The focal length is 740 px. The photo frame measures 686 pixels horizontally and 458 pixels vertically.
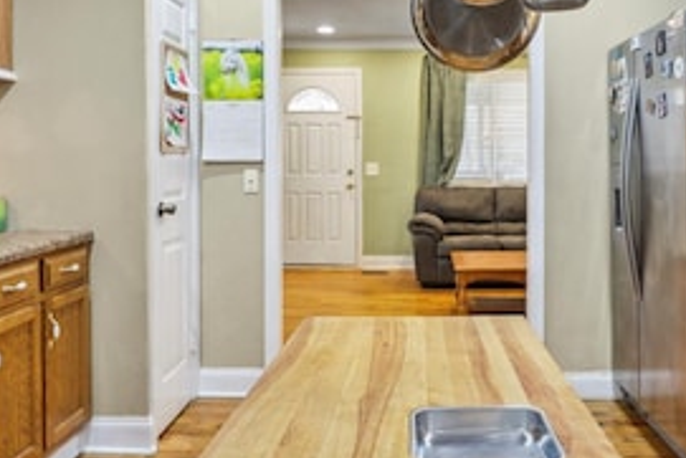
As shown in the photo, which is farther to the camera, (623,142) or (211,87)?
(211,87)

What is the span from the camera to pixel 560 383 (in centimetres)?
145

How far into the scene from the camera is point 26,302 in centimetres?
272

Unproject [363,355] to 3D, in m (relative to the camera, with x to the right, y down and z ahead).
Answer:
(0.05, 0.27, 1.66)

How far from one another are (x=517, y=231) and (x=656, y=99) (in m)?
3.73

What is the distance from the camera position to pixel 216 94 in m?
3.73

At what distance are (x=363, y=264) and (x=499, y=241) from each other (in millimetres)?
1887

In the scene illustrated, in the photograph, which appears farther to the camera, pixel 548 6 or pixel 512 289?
pixel 512 289

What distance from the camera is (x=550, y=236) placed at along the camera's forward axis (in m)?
3.64

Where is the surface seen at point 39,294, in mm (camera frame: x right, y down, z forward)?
(-1083, 222, 2812)

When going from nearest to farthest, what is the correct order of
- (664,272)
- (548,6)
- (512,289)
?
(548,6) < (664,272) < (512,289)

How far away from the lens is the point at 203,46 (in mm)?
3712

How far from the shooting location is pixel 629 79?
10.2 feet

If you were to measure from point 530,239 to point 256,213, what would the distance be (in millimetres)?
1382

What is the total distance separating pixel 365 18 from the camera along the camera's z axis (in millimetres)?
6447

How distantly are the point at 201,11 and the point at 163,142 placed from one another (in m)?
0.85

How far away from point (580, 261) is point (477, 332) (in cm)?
199

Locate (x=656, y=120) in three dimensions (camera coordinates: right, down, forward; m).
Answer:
(1.26, -0.44, 2.83)

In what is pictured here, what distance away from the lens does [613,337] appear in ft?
11.9

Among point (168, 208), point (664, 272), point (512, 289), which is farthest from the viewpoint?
point (512, 289)

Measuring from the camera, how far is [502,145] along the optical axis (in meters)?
7.53

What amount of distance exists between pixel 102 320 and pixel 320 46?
5.07 meters
